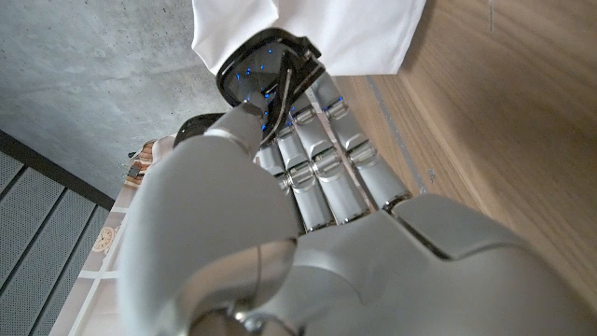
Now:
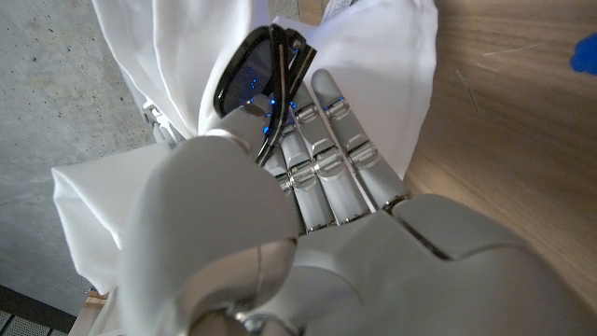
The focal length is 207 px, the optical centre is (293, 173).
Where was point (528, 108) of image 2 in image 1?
[532, 27]
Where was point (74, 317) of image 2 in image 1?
[113, 200]
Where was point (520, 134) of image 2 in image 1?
[517, 55]
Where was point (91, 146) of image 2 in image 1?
[118, 41]
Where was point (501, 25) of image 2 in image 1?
out of view
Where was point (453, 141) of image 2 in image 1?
[463, 65]
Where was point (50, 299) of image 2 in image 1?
[93, 181]
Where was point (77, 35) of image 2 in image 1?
out of view
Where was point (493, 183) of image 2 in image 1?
[483, 105]
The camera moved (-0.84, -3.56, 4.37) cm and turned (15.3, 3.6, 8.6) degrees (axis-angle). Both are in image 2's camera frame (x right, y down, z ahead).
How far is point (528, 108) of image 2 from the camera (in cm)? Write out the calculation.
Match in image 1: (532, 27)
Lens distortion: small, but non-square pixels can throw off triangulation
Estimated depth: about 13.6 cm
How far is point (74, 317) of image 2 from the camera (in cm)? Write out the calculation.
Match in image 1: (113, 200)
Lens distortion: small, but non-square pixels can throw off triangulation
Estimated depth: about 114.6 cm
